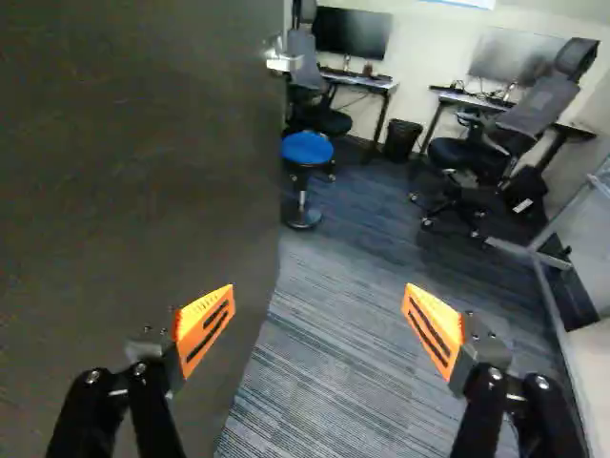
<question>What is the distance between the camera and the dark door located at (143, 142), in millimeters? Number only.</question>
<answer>246</answer>
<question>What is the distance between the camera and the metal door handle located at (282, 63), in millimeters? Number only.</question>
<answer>510</answer>
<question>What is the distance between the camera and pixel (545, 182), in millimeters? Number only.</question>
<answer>2152</answer>
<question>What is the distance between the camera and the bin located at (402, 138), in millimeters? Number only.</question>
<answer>2511</answer>
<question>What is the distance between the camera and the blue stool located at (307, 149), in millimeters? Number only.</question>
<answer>1307</answer>
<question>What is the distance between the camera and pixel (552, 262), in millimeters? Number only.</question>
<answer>1524</answer>
